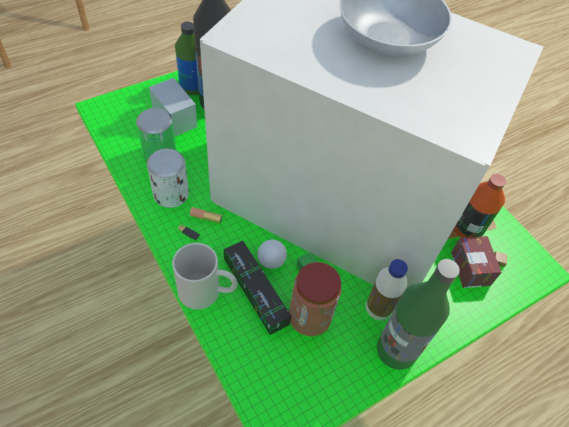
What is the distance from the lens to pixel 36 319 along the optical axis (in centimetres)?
166.8

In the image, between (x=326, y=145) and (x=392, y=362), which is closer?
(x=326, y=145)

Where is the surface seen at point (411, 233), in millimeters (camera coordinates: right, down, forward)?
(209, 32, 906)

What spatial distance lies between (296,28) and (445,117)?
278 mm

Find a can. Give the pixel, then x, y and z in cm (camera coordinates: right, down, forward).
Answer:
(155, 131), at (-26.4, -16.8, 112.6)

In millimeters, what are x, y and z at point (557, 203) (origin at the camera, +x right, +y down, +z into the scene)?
(1027, -36, 2070)

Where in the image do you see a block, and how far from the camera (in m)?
(501,258), 1.118 m

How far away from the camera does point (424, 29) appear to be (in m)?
0.870

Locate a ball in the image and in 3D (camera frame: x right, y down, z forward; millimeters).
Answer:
[272,254], at (-24, 78, 1042)

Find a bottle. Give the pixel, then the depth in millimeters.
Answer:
[417,318], 830 millimeters

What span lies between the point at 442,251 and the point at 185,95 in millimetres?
657

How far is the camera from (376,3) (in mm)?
890

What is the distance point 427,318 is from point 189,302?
427mm

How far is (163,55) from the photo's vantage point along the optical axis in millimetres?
2398

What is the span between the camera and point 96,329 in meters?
1.661

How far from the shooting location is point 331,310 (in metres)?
0.933

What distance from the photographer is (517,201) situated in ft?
6.773

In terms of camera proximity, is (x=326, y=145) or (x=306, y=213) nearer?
(x=326, y=145)

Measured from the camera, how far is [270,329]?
98.1cm

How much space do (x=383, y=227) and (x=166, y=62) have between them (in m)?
1.724

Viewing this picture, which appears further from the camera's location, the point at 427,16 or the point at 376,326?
the point at 376,326
